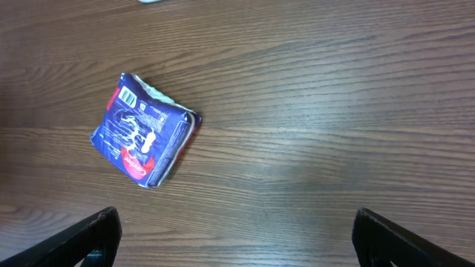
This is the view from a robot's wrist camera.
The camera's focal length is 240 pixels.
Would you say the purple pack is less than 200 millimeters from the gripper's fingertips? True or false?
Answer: False
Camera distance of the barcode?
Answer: 342 millimeters
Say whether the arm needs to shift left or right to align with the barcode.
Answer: Left
